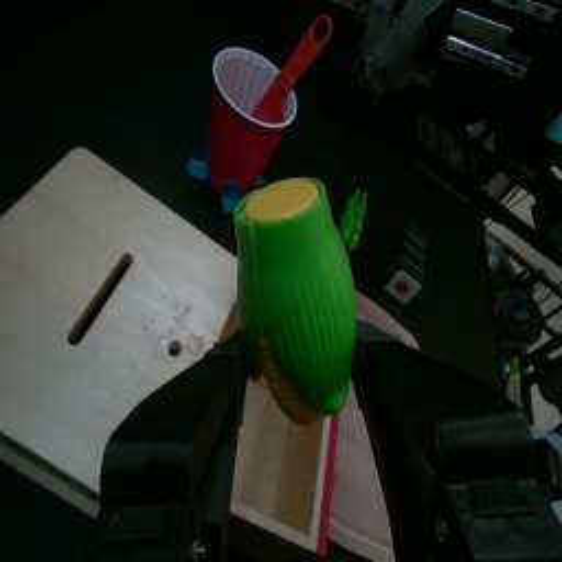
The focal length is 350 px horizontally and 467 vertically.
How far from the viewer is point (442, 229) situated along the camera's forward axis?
58.1cm

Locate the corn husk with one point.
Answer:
(299, 297)

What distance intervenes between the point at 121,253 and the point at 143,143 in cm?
20.9

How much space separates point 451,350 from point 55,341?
0.45 m

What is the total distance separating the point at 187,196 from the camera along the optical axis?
407mm

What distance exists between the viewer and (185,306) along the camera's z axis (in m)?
0.24

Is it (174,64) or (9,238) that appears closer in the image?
(9,238)

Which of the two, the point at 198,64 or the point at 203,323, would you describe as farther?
the point at 198,64

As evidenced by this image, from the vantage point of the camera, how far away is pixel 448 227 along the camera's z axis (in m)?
0.59

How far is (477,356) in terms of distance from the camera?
0.48 meters

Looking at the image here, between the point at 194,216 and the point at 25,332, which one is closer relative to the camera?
the point at 25,332

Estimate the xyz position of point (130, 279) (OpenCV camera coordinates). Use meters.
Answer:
(-0.105, -0.002, 0.237)

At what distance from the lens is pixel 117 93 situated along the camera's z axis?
1.409 feet

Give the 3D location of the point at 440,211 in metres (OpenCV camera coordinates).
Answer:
(0.277, -0.094, 0.601)

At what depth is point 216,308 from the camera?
25.3 centimetres

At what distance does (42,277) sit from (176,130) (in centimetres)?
27.1

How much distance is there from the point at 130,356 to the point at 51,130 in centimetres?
26.9

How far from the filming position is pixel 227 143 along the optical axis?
1.271ft
